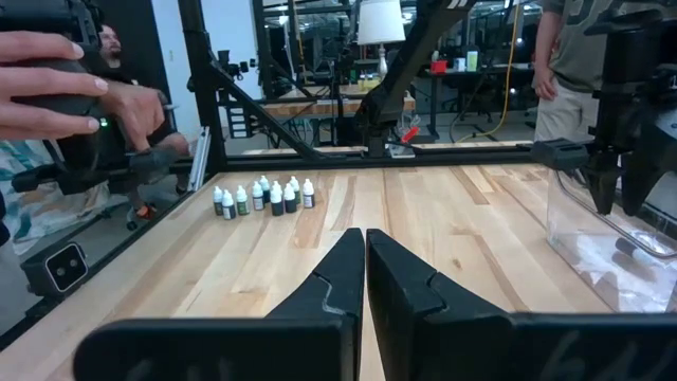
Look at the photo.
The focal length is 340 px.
distance from the surface at (346, 118) to the surface at (442, 206) is roughly 1276mm
The camera is separated from the surface at (442, 206) by 559mm.
The distance between the lens and the surface at (212, 227) is 536mm.
The surface at (297, 232) has a depth from the camera of 506mm.
